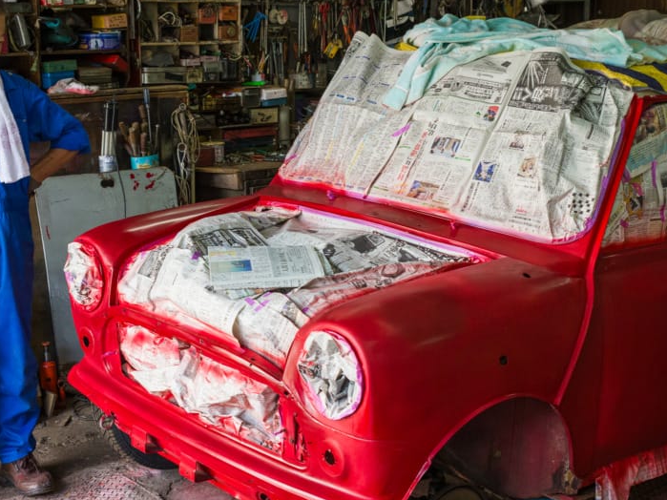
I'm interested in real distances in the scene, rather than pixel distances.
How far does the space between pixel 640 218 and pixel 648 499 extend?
1179 millimetres

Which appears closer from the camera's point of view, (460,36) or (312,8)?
(460,36)

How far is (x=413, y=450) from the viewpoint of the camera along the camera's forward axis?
92.8 inches

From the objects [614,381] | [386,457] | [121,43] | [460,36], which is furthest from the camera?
[121,43]

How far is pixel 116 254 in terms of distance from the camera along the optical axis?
10.4ft

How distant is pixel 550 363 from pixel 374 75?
1473 millimetres

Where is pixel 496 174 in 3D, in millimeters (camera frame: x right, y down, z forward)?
(508, -237, 3047)

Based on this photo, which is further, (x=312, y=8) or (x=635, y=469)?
(x=312, y=8)

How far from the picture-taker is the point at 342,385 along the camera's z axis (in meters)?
2.34

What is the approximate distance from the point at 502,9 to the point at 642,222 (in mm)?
5128

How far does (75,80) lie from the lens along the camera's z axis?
5825mm

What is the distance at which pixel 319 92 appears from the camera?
7292mm

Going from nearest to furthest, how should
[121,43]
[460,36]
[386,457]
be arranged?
[386,457] → [460,36] → [121,43]

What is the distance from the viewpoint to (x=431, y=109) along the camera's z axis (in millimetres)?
3357

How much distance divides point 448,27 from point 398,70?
0.30 meters

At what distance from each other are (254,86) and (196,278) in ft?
13.3

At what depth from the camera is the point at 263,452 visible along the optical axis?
2600 mm

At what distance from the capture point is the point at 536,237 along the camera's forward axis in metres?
2.89

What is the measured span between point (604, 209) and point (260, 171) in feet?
9.82

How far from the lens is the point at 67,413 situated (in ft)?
14.0

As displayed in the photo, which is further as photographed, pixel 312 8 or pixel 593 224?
pixel 312 8

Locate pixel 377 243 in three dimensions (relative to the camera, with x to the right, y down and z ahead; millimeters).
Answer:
(139, -20, 3080)

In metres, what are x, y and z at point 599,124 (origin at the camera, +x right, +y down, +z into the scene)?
(0.80, -0.38, 2.96)
